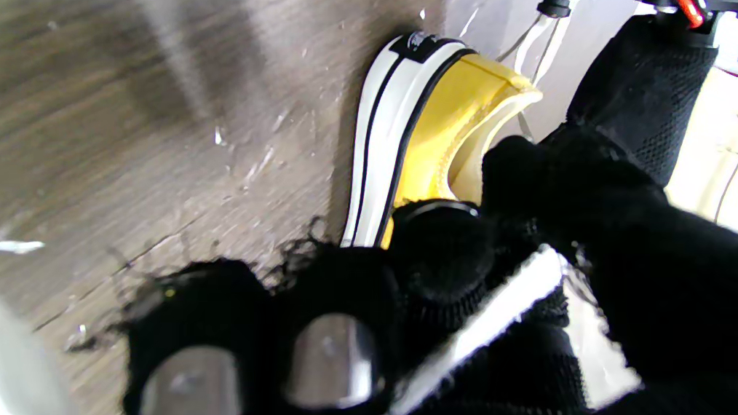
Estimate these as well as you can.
The spot at (192, 1) has a depth from the camera of 104 millimetres.
Relative to the spot at (0, 156), the spot at (215, 11) is further back by 24 millimetres.
The distance between the lens and the spot at (28, 199) is 95 millimetres.
